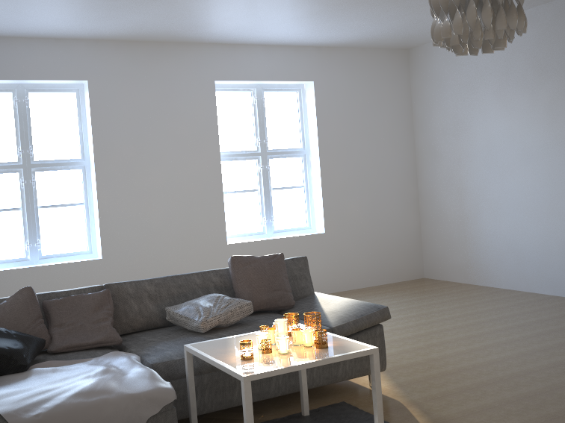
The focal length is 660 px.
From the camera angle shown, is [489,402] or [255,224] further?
[255,224]

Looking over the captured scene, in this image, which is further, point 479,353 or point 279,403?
point 479,353

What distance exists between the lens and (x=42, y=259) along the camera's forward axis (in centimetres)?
626

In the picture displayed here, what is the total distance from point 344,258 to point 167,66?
9.55 ft

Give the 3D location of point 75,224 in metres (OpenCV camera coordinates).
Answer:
(-2.03, 0.13, 6.43)

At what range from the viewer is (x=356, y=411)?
3645 millimetres

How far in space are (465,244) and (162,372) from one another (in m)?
4.93

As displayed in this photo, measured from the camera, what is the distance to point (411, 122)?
8076 millimetres

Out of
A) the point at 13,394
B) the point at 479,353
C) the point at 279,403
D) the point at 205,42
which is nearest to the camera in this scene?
the point at 13,394

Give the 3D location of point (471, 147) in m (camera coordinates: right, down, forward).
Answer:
(2.06, -0.70, 7.28)

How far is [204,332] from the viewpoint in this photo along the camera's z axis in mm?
3793

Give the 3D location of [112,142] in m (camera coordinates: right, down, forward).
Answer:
(-1.64, -0.67, 6.35)

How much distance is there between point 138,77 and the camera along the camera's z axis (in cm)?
647

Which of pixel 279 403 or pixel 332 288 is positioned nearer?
pixel 279 403

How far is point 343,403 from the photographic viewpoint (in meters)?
3.79

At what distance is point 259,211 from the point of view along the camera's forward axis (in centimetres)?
739

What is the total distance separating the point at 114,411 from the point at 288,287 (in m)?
1.87

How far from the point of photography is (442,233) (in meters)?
7.81

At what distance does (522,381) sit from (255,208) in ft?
12.9

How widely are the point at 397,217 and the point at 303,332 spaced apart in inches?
199

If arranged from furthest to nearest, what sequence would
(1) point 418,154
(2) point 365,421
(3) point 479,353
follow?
1. (1) point 418,154
2. (3) point 479,353
3. (2) point 365,421

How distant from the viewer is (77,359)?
340cm

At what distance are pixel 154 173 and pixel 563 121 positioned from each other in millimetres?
3926
